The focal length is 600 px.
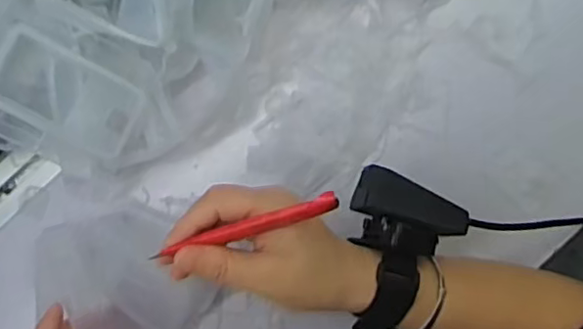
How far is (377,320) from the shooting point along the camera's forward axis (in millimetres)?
381

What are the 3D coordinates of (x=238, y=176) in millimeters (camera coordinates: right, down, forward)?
(-42, 10, 472)

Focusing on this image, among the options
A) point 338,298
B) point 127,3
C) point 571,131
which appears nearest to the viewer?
point 338,298

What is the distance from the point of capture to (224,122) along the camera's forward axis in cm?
47.4

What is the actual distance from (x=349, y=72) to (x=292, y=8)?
0.069m

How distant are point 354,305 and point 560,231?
18.8 centimetres

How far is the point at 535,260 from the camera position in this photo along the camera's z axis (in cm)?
45.4

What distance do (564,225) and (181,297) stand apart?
0.945ft

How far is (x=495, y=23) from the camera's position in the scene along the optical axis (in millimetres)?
461

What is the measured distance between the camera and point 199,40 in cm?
42.4

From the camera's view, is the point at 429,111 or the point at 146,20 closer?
the point at 146,20

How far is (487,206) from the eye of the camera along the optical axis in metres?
0.454

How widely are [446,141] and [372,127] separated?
0.191 feet

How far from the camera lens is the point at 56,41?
0.395 metres

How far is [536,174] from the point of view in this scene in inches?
17.90

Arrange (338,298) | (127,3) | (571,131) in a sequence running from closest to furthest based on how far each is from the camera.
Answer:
(338,298) → (127,3) → (571,131)

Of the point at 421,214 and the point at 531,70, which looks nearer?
the point at 421,214

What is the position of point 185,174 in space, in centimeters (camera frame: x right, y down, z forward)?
(-8.3, 0.8, 47.3)

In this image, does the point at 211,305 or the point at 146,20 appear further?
the point at 211,305

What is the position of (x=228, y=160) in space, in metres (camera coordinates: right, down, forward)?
(-0.050, -0.003, 0.473)

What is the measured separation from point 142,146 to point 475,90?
0.253m

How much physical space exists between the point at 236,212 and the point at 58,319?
0.469 ft

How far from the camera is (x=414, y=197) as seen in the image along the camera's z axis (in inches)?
15.00
